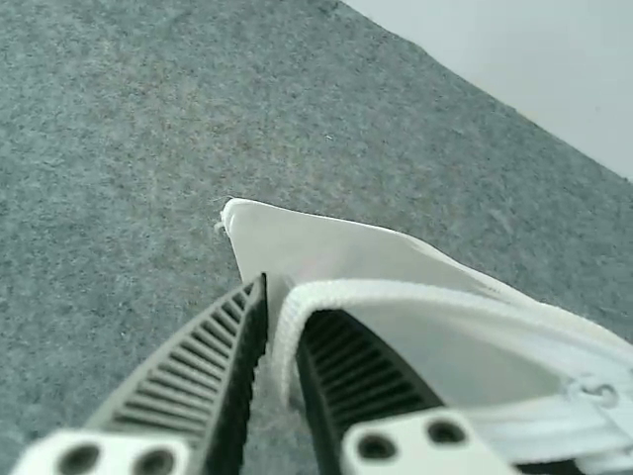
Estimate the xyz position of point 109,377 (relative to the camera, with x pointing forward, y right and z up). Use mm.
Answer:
(243, -112, -74)

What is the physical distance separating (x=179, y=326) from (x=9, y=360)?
0.087m

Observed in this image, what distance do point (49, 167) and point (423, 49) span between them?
0.336 metres

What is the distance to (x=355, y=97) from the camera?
0.377m

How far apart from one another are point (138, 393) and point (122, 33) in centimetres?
32.9

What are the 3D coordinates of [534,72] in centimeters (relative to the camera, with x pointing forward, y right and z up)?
(39.2, 19.1, 14.7)

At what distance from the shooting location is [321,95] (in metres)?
0.368

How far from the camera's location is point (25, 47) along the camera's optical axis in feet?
1.021

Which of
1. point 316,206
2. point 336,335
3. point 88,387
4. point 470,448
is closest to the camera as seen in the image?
point 470,448

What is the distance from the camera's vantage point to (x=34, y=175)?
0.277 meters

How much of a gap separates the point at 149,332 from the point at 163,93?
6.88 inches

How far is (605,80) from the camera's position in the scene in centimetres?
36.5

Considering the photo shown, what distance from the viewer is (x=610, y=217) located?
1.312 ft

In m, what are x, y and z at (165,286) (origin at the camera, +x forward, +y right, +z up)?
(0.270, -0.090, -0.027)

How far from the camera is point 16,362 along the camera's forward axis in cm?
23.5

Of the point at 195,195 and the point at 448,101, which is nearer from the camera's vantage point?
the point at 195,195

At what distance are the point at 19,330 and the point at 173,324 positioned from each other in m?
0.079

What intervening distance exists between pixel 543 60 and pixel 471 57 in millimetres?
62

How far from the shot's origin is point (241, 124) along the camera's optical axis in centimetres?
33.4

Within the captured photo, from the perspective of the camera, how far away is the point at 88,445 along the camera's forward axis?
2.90 inches

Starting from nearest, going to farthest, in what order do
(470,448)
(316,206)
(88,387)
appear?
(470,448), (88,387), (316,206)

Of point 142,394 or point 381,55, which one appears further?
point 381,55
